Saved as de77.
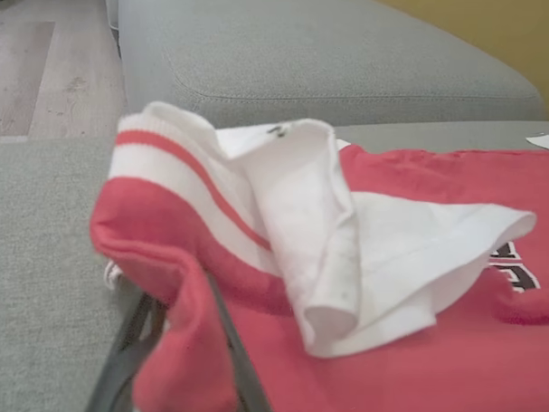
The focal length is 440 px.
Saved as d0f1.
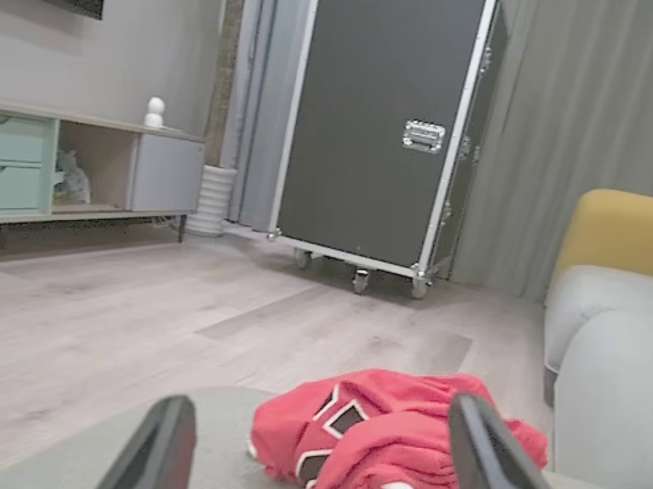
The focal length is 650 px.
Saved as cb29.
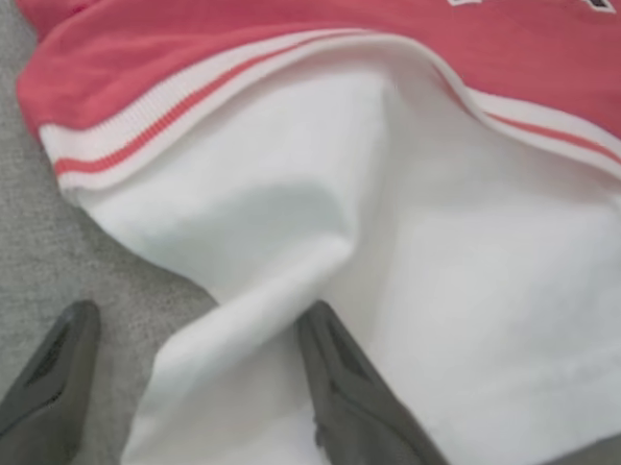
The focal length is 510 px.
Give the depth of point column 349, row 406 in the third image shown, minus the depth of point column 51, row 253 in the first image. -0.120 m
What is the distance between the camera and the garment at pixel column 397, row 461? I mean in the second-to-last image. Approx. 0.312 m
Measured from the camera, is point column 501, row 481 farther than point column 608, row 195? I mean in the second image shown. No
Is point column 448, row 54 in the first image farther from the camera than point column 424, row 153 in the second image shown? No
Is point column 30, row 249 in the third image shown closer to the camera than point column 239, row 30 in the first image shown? Yes
